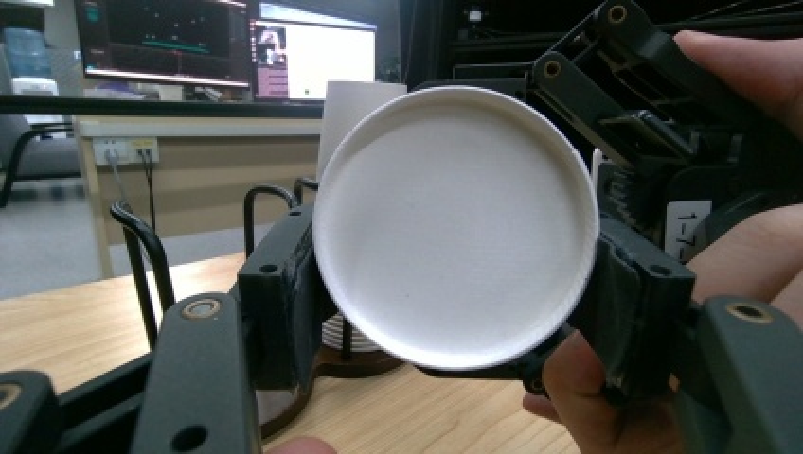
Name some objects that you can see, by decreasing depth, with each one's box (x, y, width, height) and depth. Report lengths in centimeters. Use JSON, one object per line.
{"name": "black office chair", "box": [0, 114, 81, 94], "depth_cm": 258.4}
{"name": "computer monitor", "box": [250, 2, 127, 100], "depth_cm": 191.9}
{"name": "computer monitor", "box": [76, 0, 174, 89], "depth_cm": 160.9}
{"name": "wall power outlet", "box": [93, 138, 66, 28], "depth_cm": 126.3}
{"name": "white paper cup", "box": [316, 81, 91, 101], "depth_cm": 25.8}
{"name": "white paper cup", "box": [312, 87, 286, 284], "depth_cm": 10.6}

